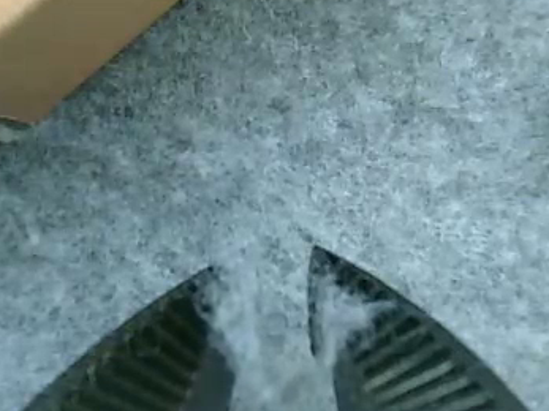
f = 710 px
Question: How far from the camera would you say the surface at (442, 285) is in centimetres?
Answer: 13.2 centimetres.

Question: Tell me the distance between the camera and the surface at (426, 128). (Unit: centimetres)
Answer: 13.2 centimetres.

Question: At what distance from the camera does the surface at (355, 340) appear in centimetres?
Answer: 10.8 centimetres.

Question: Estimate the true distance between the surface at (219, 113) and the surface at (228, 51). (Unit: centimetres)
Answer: 1.2 centimetres.

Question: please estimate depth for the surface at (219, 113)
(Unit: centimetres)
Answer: 13.4 centimetres.

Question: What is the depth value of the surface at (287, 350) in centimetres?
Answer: 13.3 centimetres.

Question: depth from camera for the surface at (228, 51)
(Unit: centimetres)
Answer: 13.3 centimetres.

